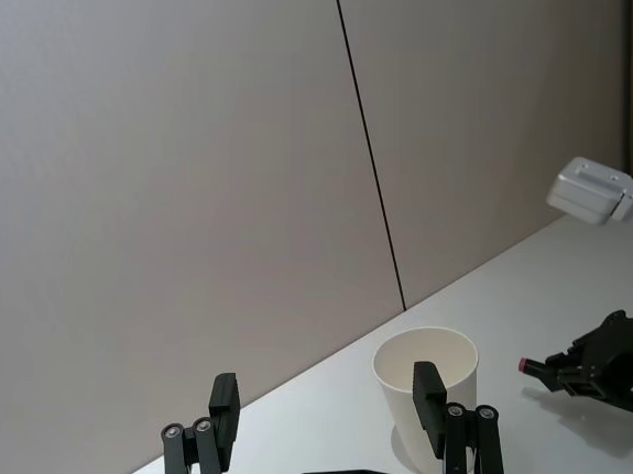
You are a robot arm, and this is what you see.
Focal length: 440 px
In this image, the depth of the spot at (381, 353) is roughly thirty-eight centimetres.
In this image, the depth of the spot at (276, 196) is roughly fifty-one centimetres.
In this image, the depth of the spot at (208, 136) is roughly forty-six centimetres.
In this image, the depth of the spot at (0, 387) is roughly forty centimetres.
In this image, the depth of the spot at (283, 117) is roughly fifty centimetres.
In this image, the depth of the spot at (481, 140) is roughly sixty-six centimetres.
